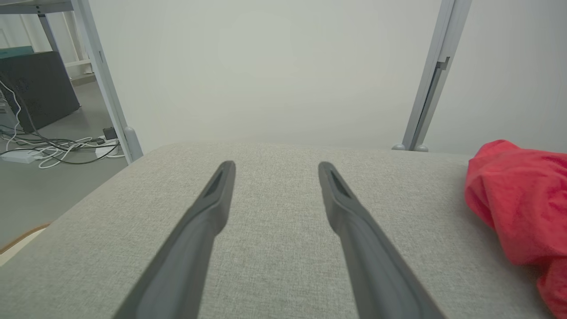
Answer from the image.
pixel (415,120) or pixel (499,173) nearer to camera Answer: pixel (499,173)
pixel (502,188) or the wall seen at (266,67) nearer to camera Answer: pixel (502,188)
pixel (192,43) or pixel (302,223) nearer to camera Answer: pixel (302,223)
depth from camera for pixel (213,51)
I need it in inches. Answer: ~24.6 in
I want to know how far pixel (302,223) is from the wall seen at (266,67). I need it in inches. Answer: ~20.3 in
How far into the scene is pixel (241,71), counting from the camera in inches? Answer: ~25.3 in
